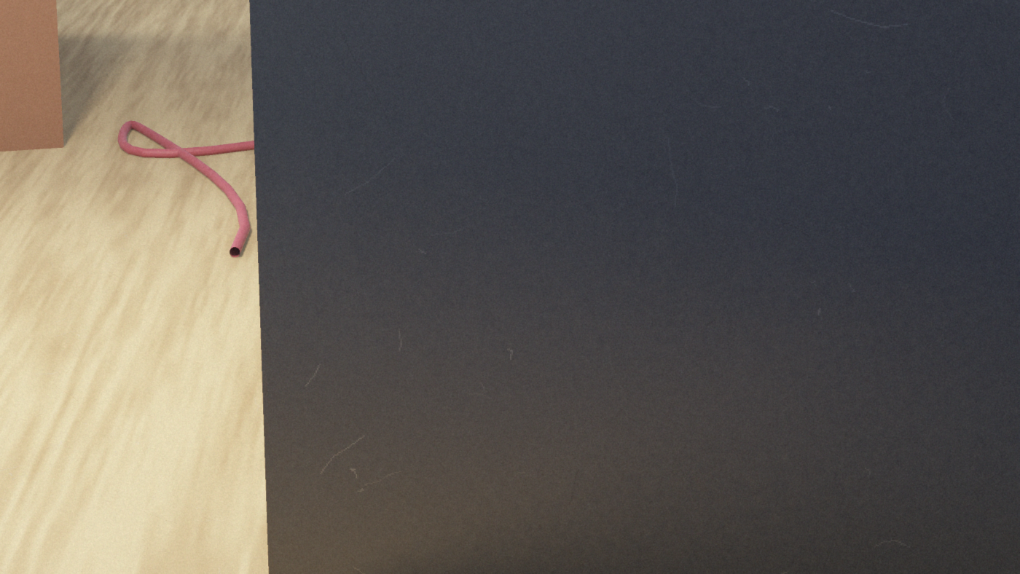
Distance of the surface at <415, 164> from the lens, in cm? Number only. 60.9
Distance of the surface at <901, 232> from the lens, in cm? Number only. 59.4
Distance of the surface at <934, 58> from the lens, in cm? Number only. 58.3
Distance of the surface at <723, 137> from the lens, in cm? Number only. 59.6
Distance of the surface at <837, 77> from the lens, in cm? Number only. 58.8
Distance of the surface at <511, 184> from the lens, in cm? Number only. 60.7
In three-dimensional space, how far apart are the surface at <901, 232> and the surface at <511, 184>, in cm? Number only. 9.2
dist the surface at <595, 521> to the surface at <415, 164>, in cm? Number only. 9.8
